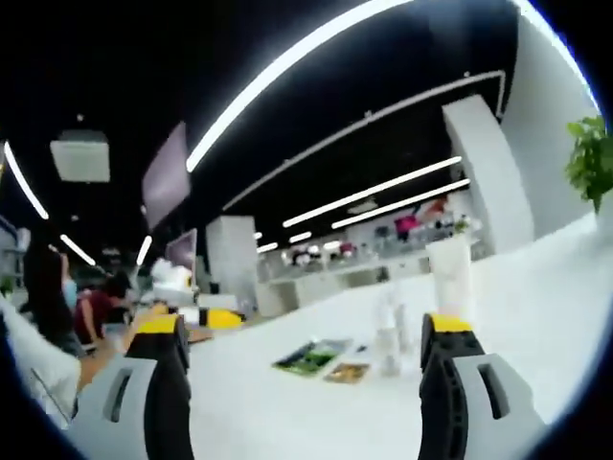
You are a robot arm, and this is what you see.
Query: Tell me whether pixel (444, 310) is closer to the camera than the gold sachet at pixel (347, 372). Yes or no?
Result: yes
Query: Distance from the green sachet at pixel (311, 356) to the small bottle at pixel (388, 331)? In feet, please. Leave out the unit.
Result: 0.7
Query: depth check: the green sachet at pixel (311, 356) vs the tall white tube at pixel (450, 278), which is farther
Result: green sachet
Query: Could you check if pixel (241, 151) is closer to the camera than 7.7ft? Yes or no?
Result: no
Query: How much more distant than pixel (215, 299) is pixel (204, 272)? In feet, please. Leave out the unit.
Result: 9.2
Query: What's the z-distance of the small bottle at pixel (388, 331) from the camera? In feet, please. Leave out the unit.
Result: 0.8
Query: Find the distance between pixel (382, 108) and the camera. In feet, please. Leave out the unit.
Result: 7.4
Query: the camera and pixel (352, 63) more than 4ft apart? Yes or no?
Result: yes
